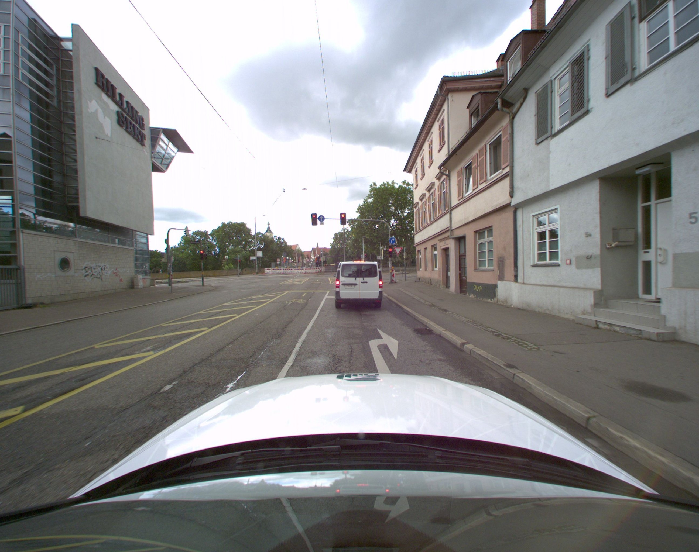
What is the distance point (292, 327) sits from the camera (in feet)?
23.9

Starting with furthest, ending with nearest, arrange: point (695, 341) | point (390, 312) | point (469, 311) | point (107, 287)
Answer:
point (107, 287) → point (390, 312) → point (469, 311) → point (695, 341)

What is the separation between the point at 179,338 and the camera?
239 inches

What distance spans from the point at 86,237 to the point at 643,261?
2615cm

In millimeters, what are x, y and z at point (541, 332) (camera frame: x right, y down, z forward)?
(4089, 1240, 5702)

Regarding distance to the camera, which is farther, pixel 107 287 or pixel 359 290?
pixel 107 287

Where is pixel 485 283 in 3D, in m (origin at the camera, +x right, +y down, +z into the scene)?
(5.67, 0.37, 11.35)

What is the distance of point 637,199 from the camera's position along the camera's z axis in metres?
6.12

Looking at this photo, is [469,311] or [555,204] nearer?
[555,204]

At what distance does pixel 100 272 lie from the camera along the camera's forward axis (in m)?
17.8

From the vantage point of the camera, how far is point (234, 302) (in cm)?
1261

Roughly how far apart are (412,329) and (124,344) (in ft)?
22.0

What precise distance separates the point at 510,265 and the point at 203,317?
10994 mm

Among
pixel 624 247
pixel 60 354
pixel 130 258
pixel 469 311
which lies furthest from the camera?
pixel 130 258

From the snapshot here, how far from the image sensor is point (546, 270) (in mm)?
7907

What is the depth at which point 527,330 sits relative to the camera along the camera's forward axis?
233 inches

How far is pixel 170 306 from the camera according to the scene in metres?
12.2

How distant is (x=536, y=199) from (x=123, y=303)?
19530 mm

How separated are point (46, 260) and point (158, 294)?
5.38m

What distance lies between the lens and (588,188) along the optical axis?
252 inches

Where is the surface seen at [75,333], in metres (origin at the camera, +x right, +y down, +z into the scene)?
(-7.64, 1.60, 7.18)

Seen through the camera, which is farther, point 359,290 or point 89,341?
point 359,290

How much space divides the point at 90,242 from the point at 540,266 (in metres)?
24.7
